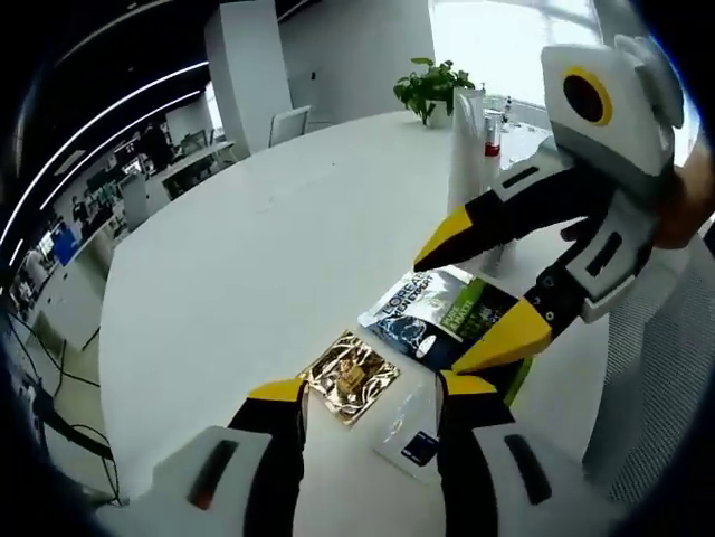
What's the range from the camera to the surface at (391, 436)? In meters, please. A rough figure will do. That's 0.14 meters.
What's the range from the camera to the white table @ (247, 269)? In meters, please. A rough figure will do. That's 0.30 meters.
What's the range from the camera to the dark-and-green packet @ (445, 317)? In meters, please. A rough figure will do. That's 0.21 meters.
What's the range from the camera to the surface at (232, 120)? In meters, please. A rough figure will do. That's 2.07 meters.
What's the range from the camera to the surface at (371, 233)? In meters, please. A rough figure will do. That's 0.32 meters.
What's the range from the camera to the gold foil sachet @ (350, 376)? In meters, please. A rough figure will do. That's 0.18 meters.
